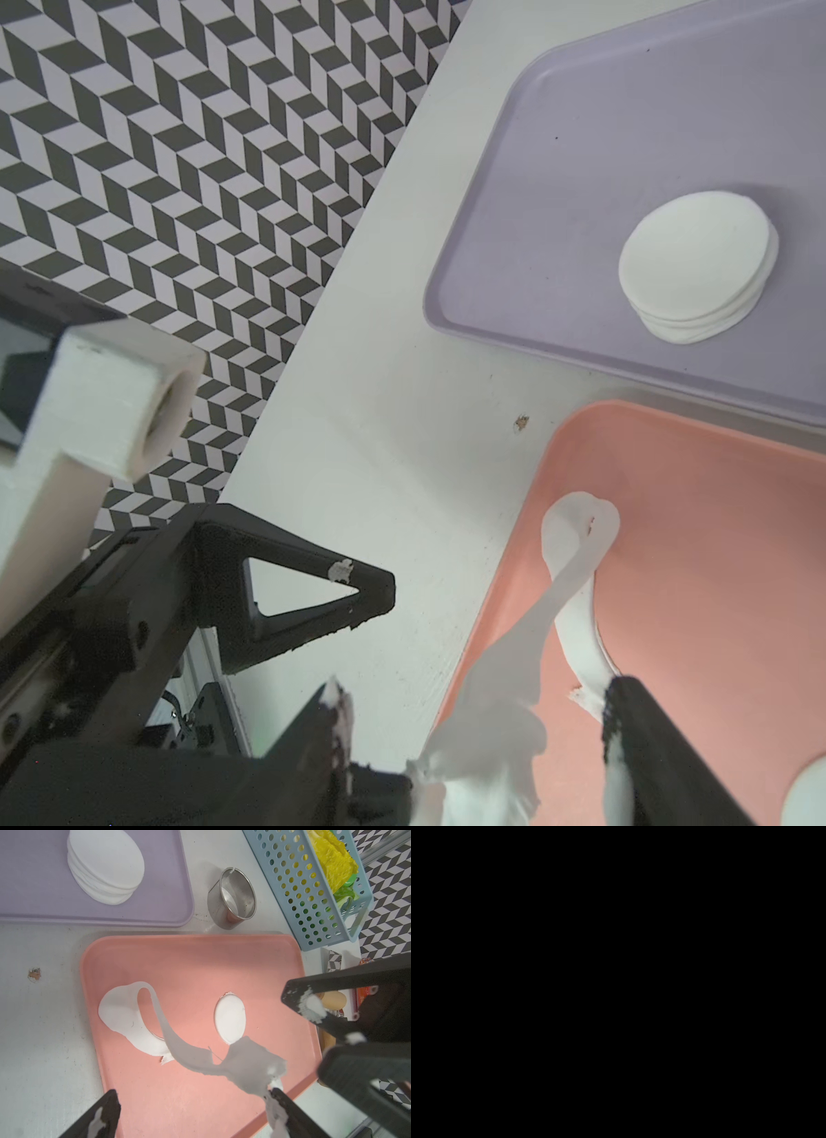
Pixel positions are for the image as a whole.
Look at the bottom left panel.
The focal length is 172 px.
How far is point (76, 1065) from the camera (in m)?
0.170
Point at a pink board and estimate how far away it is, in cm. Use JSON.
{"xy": [191, 963], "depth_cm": 24.8}
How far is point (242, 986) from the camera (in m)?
0.291
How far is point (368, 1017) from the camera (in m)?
0.118
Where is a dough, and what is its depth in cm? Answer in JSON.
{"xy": [122, 1014], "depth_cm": 19.4}
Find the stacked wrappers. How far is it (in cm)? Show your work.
Pixel: (106, 865)
Endpoints: (69, 867), (144, 867)
Apparent span = 144 - 69 = 75 px
True span ≈ 7.5 cm
Distance = focal length · true span / apparent span = 172 · 7.5 / 75 = 17.2 cm
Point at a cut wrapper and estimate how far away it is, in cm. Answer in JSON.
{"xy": [229, 1018], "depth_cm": 26.5}
